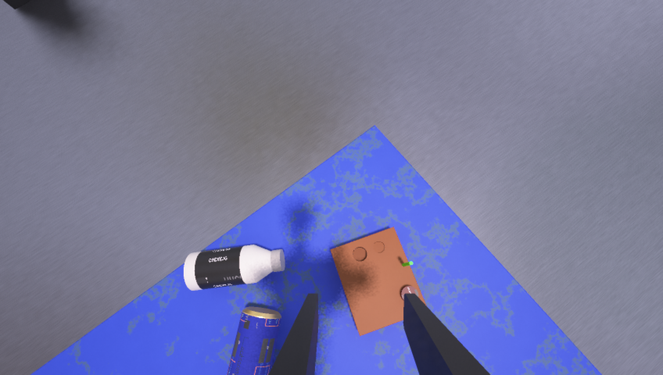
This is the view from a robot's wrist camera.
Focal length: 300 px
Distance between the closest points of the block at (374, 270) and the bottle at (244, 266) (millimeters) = 69
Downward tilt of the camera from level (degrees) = 73
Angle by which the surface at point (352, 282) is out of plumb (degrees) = 90
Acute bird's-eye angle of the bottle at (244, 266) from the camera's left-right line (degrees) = 7
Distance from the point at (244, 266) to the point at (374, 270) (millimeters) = 173
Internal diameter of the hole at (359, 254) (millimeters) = 20
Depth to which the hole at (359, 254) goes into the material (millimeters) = 12
